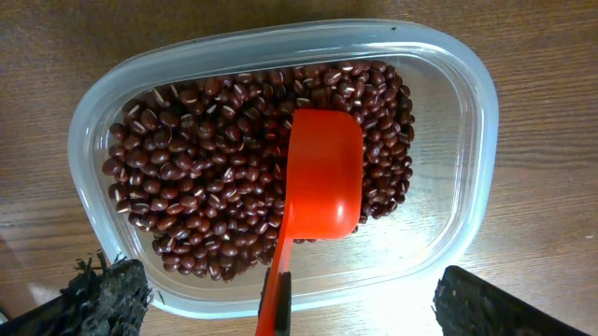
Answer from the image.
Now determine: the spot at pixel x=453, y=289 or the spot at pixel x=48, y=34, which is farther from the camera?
spot at pixel x=48, y=34
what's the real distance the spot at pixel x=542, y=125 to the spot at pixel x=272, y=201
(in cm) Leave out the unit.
18.8
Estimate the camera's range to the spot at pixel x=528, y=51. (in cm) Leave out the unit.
17.8
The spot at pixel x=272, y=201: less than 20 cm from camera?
Yes.
